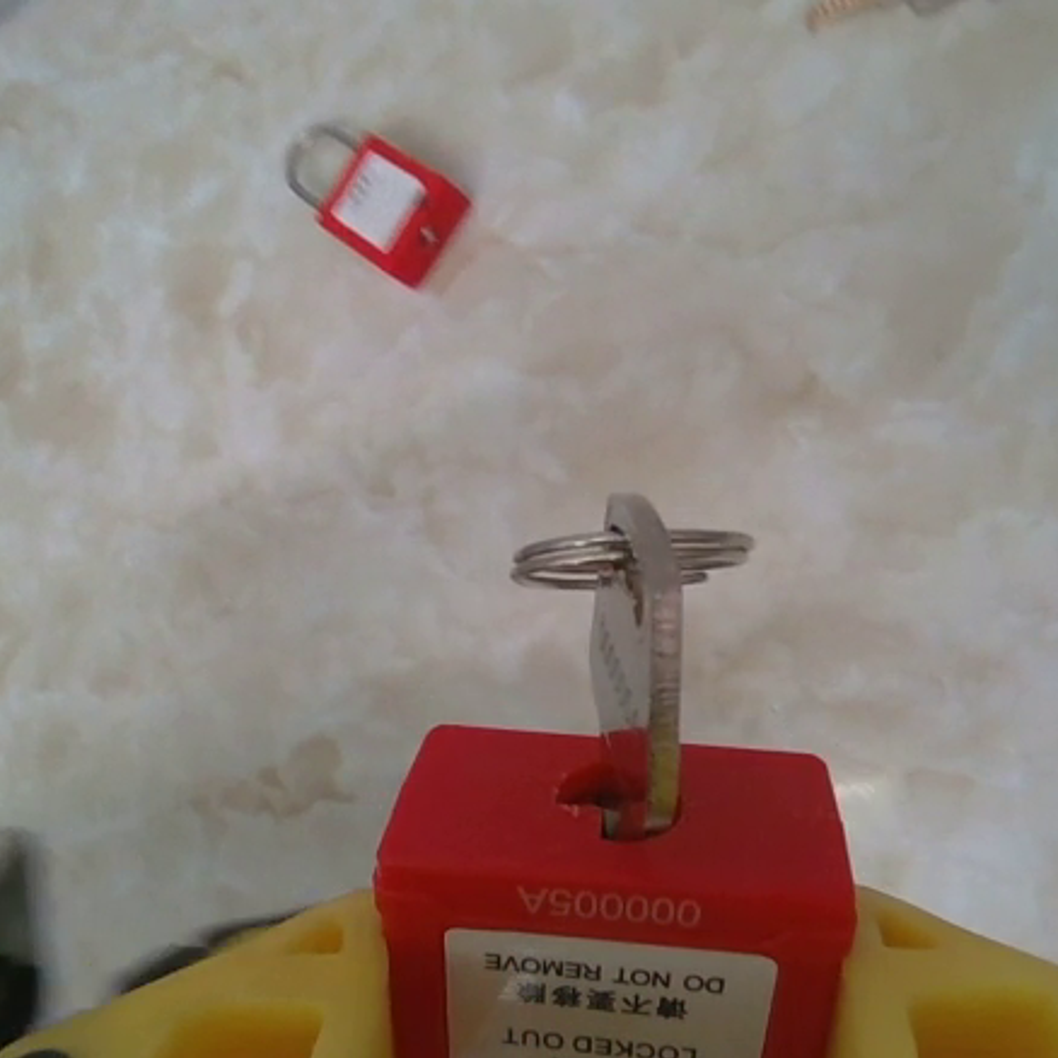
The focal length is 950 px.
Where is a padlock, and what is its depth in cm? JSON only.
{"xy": [390, 206], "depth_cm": 33.8}
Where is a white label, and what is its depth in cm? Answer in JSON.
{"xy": [614, 1039], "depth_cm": 6.6}
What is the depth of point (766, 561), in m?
0.28
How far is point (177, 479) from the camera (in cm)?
39.7
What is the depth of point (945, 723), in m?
0.26
